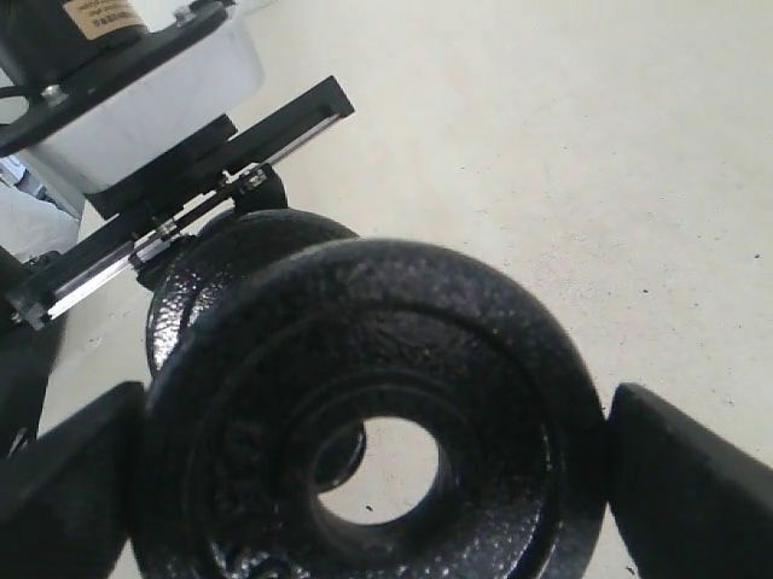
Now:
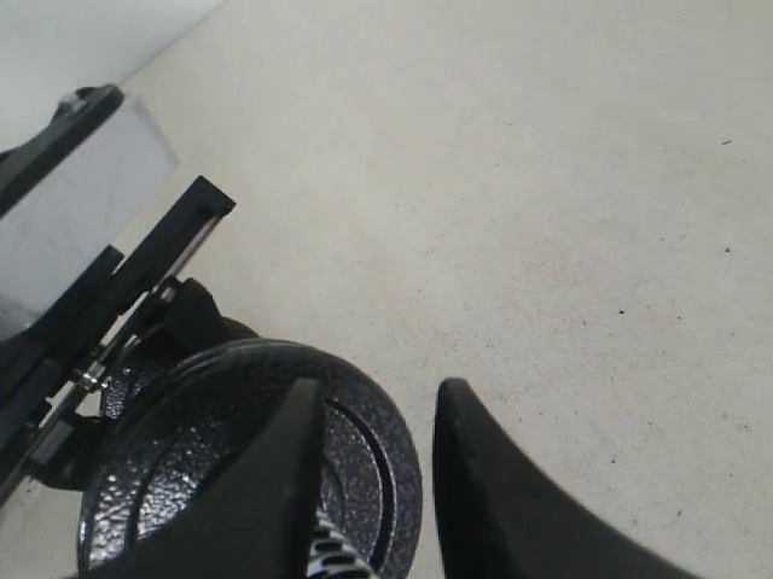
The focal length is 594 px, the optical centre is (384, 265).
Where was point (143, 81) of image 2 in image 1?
[257, 22]
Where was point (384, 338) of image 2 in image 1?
hidden
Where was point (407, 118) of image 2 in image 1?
[491, 95]
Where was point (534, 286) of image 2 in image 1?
[571, 256]
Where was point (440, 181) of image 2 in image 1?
[508, 154]
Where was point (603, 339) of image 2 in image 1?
[621, 310]
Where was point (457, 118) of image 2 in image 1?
[537, 103]
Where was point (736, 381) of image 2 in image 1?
[731, 365]
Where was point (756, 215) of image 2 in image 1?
out of view
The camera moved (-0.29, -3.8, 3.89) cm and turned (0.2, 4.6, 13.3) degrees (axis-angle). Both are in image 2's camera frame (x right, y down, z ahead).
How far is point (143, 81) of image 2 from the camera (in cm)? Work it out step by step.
Match in image 1: (257, 22)
Lens distortion: small
Corrected for the turn = (257, 22) rotated by (-0.2, -4.6, -13.3) degrees = (153, 61)
Parallax in y = 61 - 81 = -20 px
Pixels from centre = 61 - 265 = -204 px
Depth = (focal length · move down - pixels from centre · move ahead) / parallax = (594 · (-3.8) - (-204) · 3.89) / (-20) = (-2257.2 - (-793.56)) / (-20) = -1463.64 / (-20) = 73.2 cm
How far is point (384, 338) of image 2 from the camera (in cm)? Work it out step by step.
Match in image 1: hidden, so can't triangulate
Depth by eye ≈ 35.3 cm
